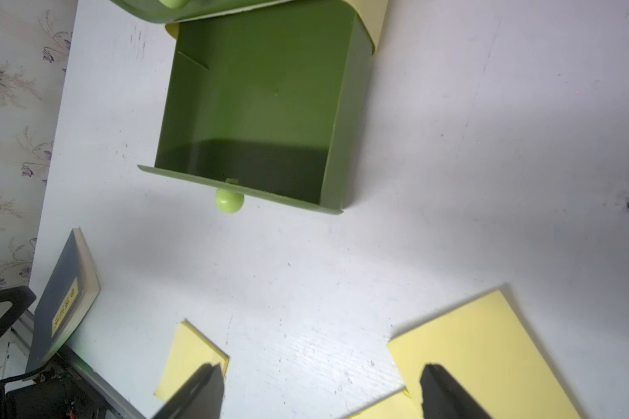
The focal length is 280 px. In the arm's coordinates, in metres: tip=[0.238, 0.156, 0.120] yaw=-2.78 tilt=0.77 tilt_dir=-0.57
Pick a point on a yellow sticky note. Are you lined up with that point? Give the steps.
Yellow sticky note: pixel (193, 352)
Where the gripper would land if lowered vertically: (400, 318)
Offset right in the picture ≈ -0.213 m
Offset up in the picture ≈ -0.053 m
Picture right, in the arm's axes = (cos(yaw), sin(yaw)) = (cos(-2.78), sin(-2.78)) = (-0.935, -0.354)
Picture up, in the arm's axes = (-sin(yaw), cos(yaw)) = (0.354, -0.935)
Move = offset right * picture right + offset up * picture up = -0.213 * (-0.935, -0.354) + (-0.053) * (0.354, -0.935) = (0.180, 0.125) m
Goal = tip + move = (0.238, 0.156) + (0.180, 0.125) = (0.418, 0.281) m
Length of the move = sqrt(0.180^2 + 0.125^2) = 0.219 m
Lined up (within 0.02 m)? 0.219 >= 0.02, so no
